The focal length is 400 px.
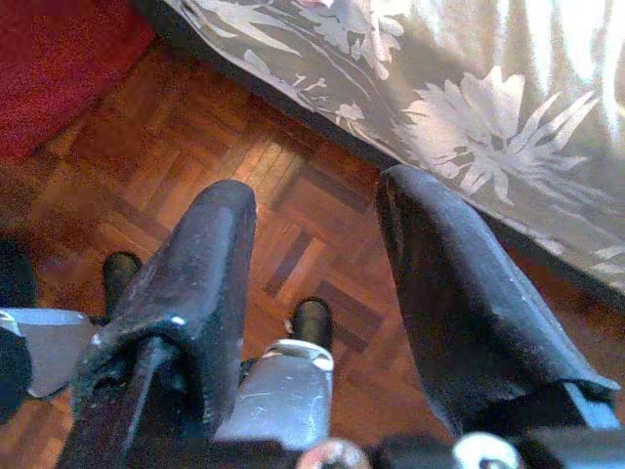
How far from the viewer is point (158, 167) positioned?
2.237 feet

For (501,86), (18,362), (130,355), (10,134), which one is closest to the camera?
(130,355)

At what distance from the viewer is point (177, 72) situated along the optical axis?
0.68 meters

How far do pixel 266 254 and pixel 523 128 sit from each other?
466mm

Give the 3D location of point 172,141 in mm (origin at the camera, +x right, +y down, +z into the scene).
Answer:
(-239, -156, 681)

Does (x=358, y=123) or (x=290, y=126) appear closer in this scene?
(x=358, y=123)

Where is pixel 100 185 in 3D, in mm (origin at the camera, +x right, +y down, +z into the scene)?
(-370, -80, 688)

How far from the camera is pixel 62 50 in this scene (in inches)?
22.06

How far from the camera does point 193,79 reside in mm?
678

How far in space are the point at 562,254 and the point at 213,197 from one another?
53.2 centimetres

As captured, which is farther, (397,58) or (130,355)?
(397,58)

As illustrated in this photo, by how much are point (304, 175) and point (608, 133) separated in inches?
18.07

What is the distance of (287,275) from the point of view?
67.7 cm

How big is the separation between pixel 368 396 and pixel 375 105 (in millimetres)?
499

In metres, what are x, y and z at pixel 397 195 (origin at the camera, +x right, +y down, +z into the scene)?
(0.020, -0.008, 0.087)

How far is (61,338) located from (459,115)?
1.414 feet

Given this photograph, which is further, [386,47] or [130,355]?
[386,47]

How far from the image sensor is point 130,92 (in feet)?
2.25

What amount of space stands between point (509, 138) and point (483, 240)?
0.979 ft

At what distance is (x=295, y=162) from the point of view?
0.67 m

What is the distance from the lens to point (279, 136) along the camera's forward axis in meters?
0.67

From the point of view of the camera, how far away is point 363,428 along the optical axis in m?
0.67

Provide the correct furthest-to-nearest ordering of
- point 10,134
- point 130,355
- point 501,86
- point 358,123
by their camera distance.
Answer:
point 10,134 > point 358,123 > point 501,86 > point 130,355
